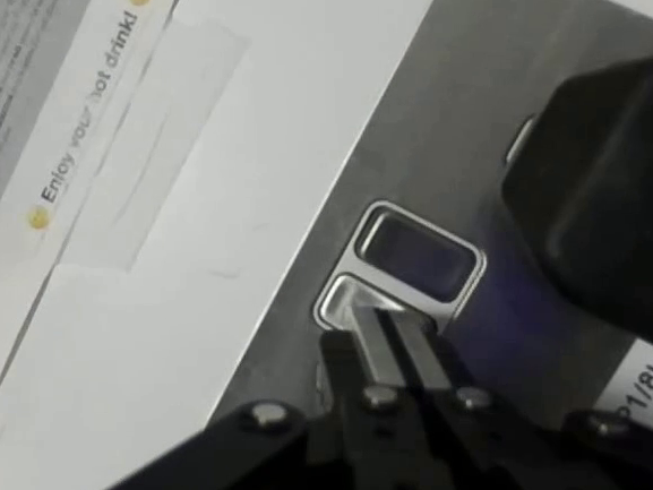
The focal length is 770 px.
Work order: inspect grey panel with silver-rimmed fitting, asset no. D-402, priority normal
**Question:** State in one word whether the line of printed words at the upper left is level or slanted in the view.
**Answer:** Slanted

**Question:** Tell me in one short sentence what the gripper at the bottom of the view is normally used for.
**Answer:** It is used for grasping and handling objects.

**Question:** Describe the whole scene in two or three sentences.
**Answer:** A dark gripper reaches in from the bottom towards a silver-rimmed fitting with two rounded sections on a grey panel. A white surface with a printed message and smiley faces lies to the left. A large black object, partly out of view, is on the right.

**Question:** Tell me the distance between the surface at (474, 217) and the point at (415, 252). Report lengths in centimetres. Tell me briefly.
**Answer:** Around 1.5 centimetres, point to point.

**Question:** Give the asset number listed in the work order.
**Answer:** Asset no. D-402

